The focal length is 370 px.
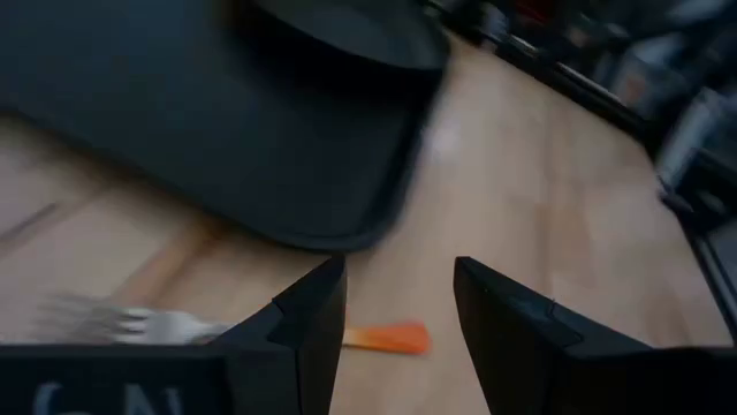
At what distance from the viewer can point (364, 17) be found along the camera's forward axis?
49.5cm

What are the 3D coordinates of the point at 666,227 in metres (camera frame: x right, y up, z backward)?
(0.361, -0.020, -0.452)

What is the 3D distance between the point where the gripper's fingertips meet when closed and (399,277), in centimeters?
13.0

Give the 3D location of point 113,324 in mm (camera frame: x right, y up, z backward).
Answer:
(-109, -48, -156)

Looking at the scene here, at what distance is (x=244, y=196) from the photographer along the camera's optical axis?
229mm

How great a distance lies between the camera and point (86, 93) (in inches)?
9.08

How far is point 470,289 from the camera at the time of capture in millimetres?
91

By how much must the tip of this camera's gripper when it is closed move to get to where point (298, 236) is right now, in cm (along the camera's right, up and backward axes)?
(-4.9, 0.5, -9.3)

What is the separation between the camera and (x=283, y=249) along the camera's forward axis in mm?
215

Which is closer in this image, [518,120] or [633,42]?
[518,120]

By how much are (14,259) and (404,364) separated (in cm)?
18.6

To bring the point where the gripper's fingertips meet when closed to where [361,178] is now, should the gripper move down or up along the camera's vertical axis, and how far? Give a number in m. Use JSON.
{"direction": "up", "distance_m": 0.044}

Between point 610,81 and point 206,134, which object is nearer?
point 206,134

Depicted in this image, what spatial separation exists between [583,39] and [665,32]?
0.112 meters

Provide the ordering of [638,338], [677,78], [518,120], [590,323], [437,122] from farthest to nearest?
[677,78] → [518,120] → [437,122] → [638,338] → [590,323]

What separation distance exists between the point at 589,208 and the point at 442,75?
0.224m

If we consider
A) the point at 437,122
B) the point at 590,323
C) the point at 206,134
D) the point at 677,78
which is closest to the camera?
the point at 590,323

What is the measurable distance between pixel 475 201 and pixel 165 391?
31.2 centimetres

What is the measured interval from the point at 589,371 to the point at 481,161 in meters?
0.339

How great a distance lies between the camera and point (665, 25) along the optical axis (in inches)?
22.58

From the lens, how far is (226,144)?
25.0cm

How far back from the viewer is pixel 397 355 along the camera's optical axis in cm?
20.2

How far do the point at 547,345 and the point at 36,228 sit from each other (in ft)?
0.693

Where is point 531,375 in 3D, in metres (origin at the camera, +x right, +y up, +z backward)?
(0.029, -0.029, -0.066)

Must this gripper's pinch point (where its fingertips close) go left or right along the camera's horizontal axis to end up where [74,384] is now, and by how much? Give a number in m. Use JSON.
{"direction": "left", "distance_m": 0.037}

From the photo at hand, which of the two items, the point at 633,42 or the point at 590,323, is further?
the point at 633,42

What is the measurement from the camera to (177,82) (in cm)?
27.0
